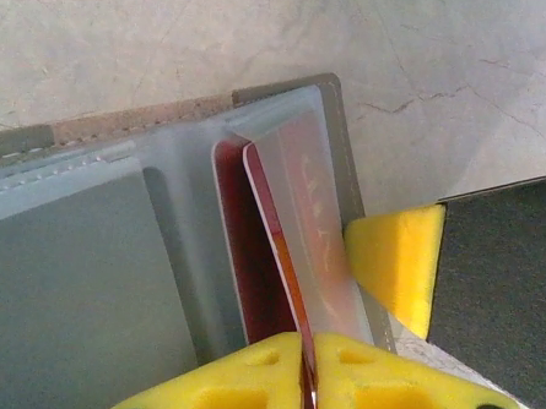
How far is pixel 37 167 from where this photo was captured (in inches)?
3.43

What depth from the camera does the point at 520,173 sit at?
0.226 meters

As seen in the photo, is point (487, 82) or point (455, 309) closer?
point (455, 309)

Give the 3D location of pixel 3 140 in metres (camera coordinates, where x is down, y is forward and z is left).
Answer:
(-0.013, 0.102, 0.056)

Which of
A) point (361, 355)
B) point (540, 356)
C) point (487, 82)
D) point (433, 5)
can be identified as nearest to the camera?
point (361, 355)

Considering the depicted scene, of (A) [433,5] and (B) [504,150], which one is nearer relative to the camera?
(A) [433,5]

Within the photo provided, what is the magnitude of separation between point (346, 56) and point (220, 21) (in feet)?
0.157

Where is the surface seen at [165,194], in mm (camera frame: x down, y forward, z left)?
(-2, 94, 21)

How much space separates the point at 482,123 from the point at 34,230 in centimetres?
18.4

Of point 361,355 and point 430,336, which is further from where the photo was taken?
point 430,336

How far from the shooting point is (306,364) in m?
0.087

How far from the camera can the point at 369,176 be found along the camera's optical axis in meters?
0.165

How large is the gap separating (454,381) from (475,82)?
0.167m

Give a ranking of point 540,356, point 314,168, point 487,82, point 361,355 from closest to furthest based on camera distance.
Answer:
point 361,355, point 540,356, point 314,168, point 487,82

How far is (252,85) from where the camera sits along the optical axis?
13.7 cm

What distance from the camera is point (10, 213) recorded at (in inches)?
3.36

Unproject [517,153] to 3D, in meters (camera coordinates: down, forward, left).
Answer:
(-0.024, 0.223, -0.118)

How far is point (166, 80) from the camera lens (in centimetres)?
12.2

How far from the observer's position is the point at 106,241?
0.091 metres

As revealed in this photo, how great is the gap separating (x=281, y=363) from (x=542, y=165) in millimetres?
217

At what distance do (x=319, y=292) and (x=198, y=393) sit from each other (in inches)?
2.47

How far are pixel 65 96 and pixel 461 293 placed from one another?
10.4cm

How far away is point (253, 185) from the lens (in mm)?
95
